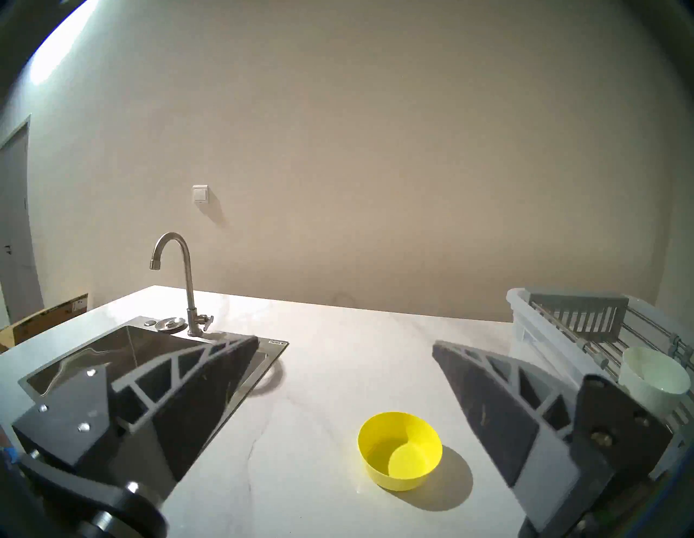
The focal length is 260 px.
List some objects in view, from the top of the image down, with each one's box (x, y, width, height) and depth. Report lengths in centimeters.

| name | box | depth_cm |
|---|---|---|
| white light switch | [192, 185, 17, 19] | 116.2 |
| metal faucet | [150, 232, 64, 105] | 68.9 |
| stainless steel sink | [19, 317, 269, 106] | 63.3 |
| yellow bowl | [358, 412, 84, 79] | 37.8 |

